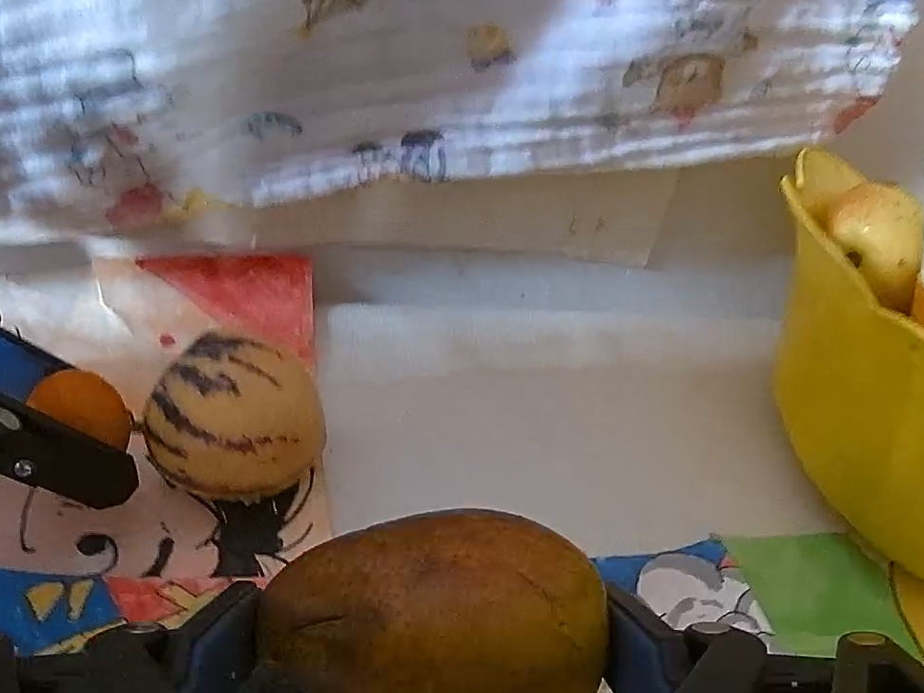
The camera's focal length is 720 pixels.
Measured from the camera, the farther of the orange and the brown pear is the orange.
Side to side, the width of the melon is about 54 mm.
